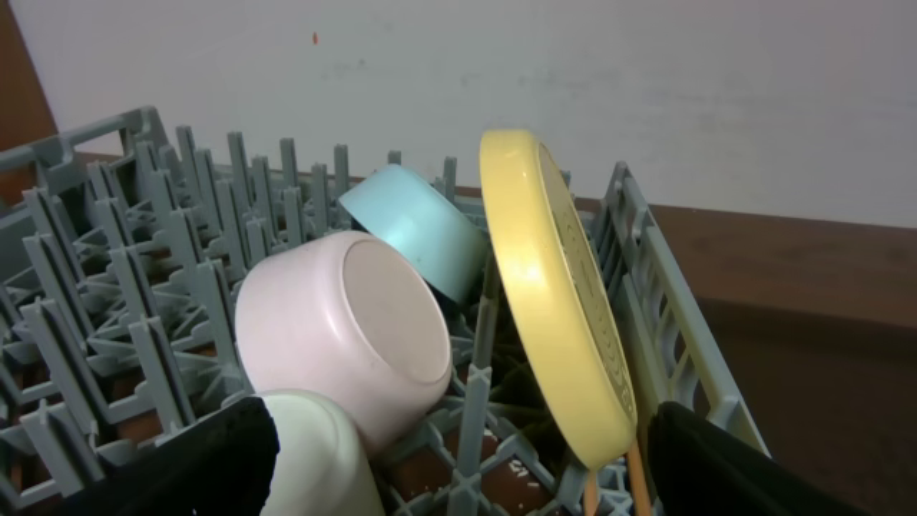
Input: Is my end effector aligned on the yellow plate located at column 549, row 271 inside 0.66 inches?
Output: no
Input: How far away from the viewer does the yellow plate located at column 549, row 271 sit?
Output: about 6.9 inches
